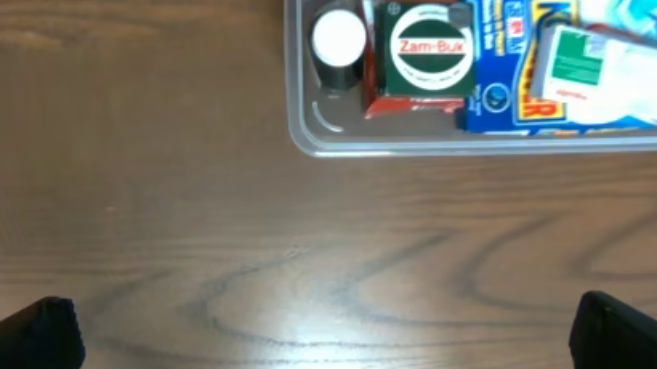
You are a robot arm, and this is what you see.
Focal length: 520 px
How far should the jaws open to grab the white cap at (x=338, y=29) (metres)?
0.030 m

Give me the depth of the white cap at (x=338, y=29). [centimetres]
28.7 cm

